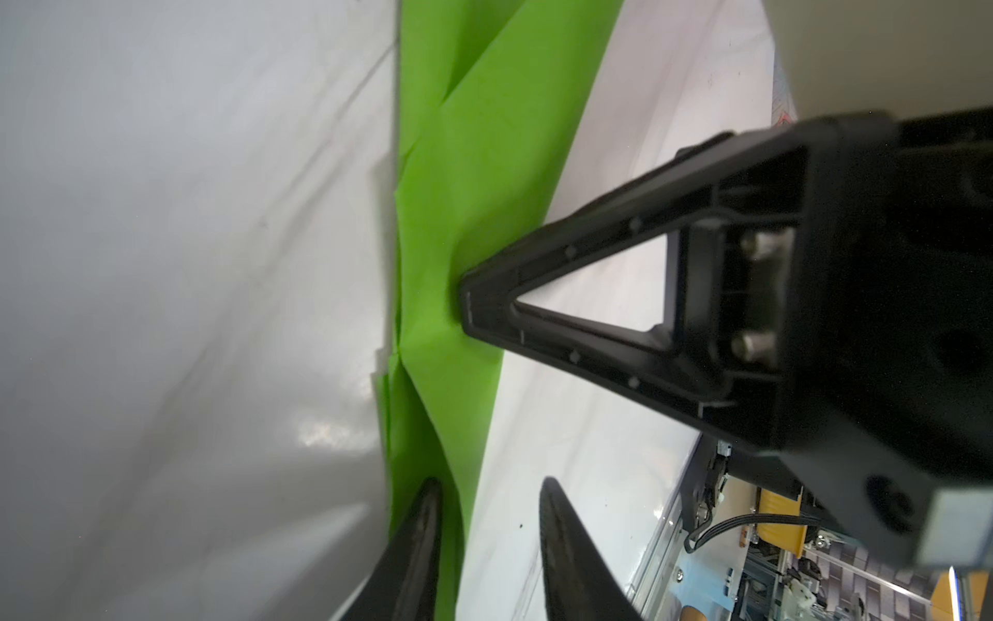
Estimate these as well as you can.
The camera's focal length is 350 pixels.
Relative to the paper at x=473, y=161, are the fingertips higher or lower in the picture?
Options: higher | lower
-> lower
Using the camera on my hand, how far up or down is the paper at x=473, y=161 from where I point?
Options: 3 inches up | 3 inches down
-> 3 inches up
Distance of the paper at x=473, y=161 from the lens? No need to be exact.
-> 4 inches.
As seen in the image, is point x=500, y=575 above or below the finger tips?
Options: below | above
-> below
